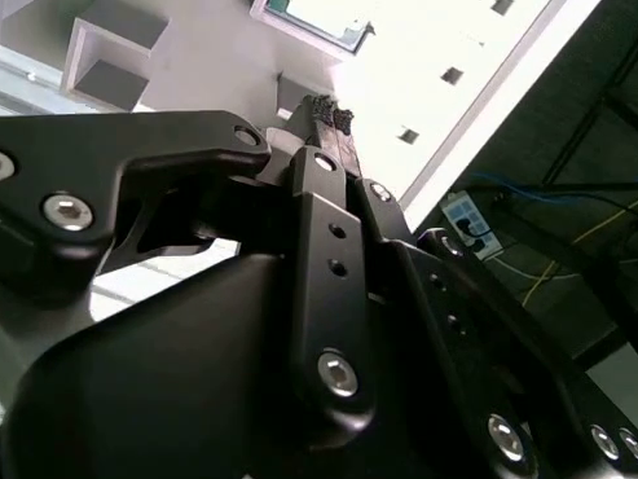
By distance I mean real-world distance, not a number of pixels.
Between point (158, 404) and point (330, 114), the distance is 5.0 inches.
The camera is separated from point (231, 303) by 3.2 inches.
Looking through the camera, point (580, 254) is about 55.7 inches away.
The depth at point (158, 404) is 2.4 inches.
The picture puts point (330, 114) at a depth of 6.7 inches.
